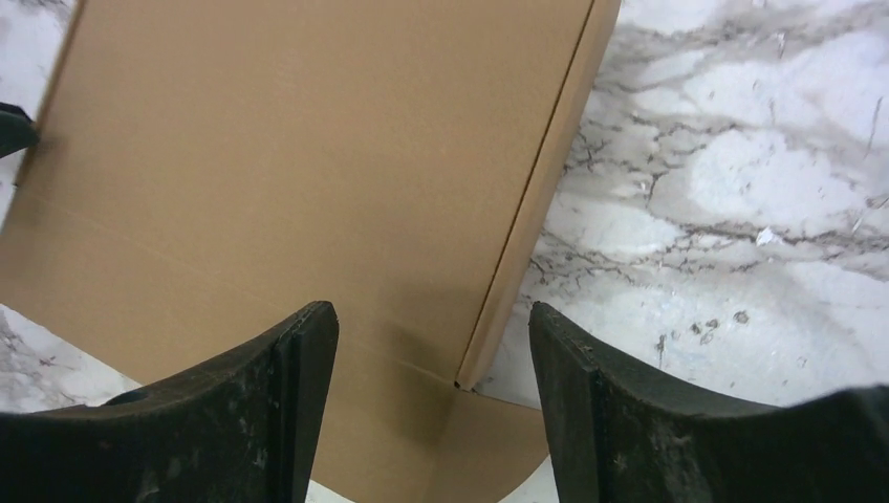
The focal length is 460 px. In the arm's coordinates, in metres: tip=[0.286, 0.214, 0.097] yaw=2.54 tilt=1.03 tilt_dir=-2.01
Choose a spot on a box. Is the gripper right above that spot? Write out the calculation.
Box: at (301, 152)
Where the gripper would land: (448, 312)
Offset right in the picture ≈ -0.062 m
Offset up in the picture ≈ 0.068 m
Picture right, in the arm's axes = (cos(yaw), sin(yaw)) = (cos(2.54), sin(2.54)) = (-0.824, 0.566)
Picture up, in the arm's axes = (-sin(yaw), cos(yaw)) = (-0.566, -0.824)
Move = offset right × picture right + offset up × picture up = -0.062 × (-0.824, 0.566) + 0.068 × (-0.566, -0.824) = (0.013, -0.091) m
Target = tip + move = (0.286, 0.214) + (0.013, -0.091) = (0.299, 0.123) m
Length of the move = √(0.013² + (-0.091)²) = 0.092 m
Lined up (within 0.02 m)? 0.092 ≥ 0.02, so no
